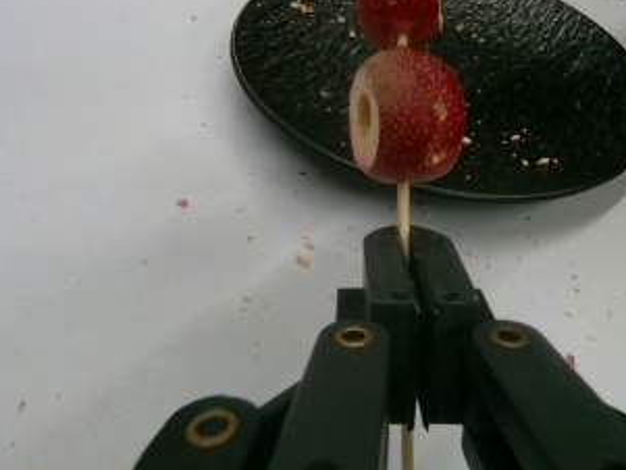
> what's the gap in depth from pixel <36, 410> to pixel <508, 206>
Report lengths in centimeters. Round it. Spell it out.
five centimetres
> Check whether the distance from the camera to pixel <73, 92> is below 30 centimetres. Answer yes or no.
yes
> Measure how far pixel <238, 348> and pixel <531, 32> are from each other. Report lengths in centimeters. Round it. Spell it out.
twenty-four centimetres
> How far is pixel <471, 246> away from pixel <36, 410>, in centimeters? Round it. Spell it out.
fifteen centimetres
